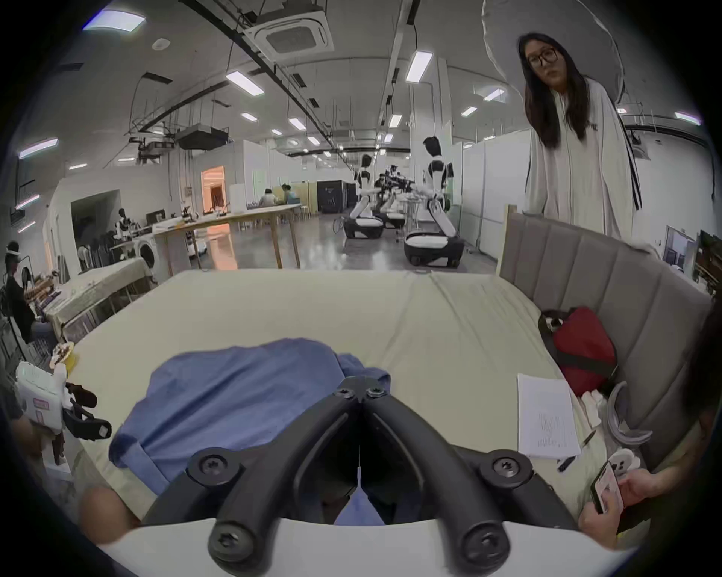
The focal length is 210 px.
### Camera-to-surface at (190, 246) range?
2.95 metres

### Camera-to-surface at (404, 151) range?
6.69 metres

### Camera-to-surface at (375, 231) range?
3.74 metres

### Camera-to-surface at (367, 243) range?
3.60 metres

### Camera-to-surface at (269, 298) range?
0.79 metres

